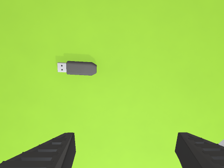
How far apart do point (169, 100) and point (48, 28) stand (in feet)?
0.624

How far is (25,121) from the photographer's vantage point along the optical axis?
233mm

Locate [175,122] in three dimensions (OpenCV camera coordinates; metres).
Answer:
(0.098, 0.059, 0.241)

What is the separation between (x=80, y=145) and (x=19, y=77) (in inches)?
5.30

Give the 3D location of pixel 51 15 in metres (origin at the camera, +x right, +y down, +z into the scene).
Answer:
(-0.073, -0.083, 0.189)

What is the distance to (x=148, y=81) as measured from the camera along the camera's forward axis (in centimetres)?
21.9

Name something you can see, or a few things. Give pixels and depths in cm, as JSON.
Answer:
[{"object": "plug", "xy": [77, 68], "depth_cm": 20.0}]

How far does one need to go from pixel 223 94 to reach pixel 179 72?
3.07 inches

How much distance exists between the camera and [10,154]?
25.1 cm

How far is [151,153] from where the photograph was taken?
0.845ft

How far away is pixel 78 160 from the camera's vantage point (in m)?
0.258

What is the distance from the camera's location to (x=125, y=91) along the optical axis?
0.223 meters

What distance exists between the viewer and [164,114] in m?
0.236

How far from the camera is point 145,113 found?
0.234 m

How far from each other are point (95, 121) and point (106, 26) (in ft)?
0.448

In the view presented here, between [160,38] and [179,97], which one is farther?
[179,97]
